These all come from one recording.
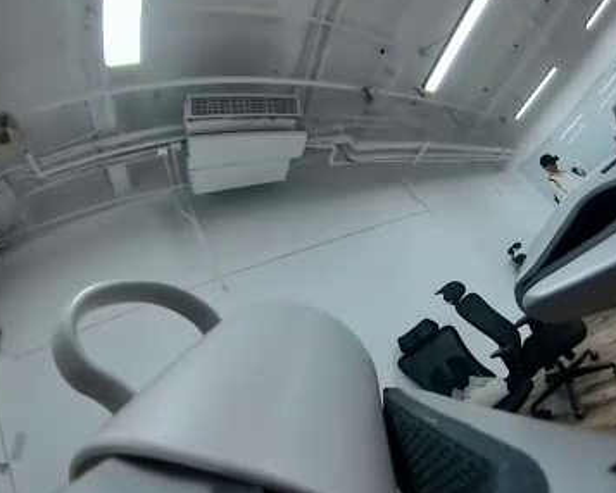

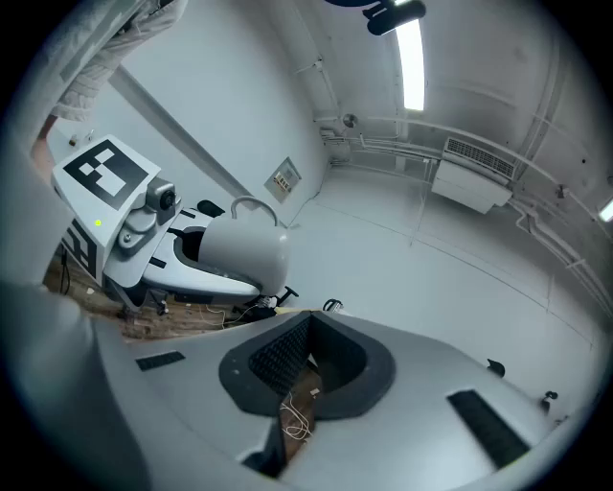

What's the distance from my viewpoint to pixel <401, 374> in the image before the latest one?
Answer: 1.69 metres, roughly.
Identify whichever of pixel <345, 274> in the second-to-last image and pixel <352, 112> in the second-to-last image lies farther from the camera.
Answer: Pixel <352, 112> in the second-to-last image is deeper.
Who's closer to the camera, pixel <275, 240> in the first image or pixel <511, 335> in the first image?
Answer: The closer one is pixel <511, 335> in the first image.
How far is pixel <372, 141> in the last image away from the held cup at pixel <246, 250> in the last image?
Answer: ~2.41 metres
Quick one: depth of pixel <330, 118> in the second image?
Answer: About 1.71 metres.
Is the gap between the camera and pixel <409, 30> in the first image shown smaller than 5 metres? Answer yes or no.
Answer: Yes
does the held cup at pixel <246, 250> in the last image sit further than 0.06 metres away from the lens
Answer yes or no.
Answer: Yes
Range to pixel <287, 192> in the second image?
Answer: Maybe 2.14 metres.
